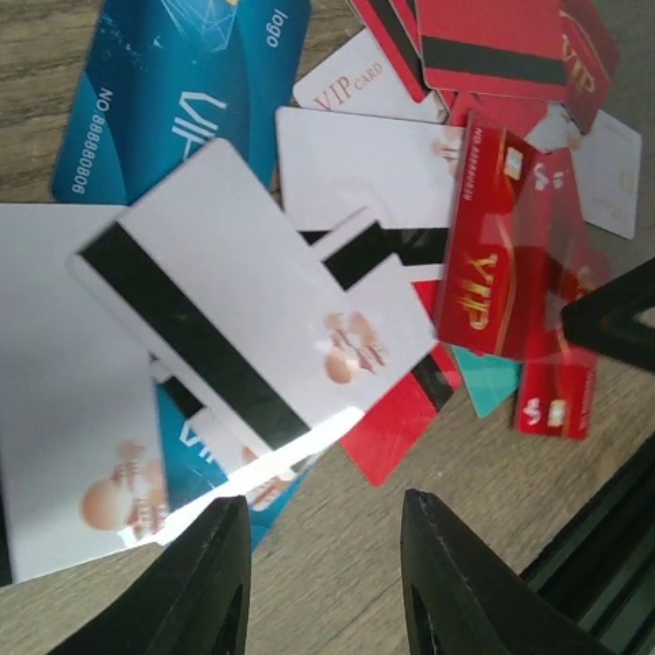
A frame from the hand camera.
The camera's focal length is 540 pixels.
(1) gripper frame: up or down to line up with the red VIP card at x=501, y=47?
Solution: Up
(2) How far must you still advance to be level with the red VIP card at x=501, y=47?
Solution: 6 inches
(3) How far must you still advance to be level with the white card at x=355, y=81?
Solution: 5 inches
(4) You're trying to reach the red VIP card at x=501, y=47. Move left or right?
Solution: Right
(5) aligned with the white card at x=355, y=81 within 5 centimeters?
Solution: No
